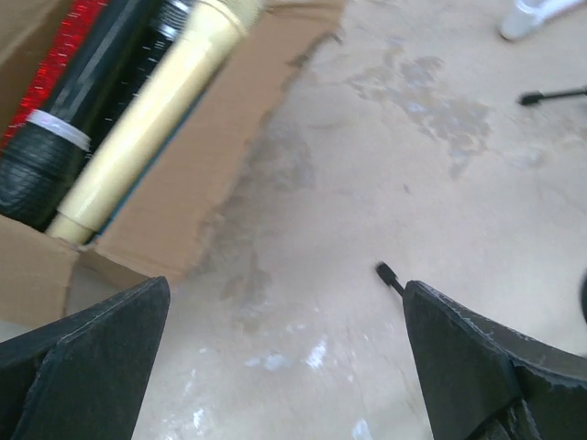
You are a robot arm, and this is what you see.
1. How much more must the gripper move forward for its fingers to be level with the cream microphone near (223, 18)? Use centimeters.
22 centimeters in the pointing direction.
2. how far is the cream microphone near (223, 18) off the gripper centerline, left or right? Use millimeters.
52 millimeters to the left.
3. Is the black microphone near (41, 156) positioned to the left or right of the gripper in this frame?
Left, as far as I can tell.
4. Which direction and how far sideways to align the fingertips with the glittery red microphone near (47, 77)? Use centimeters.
About 18 centimeters to the left, I think.
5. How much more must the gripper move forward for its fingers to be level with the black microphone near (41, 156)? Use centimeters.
12 centimeters along the approach axis.
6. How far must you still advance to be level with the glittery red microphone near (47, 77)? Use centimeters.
Approximately 18 centimeters.
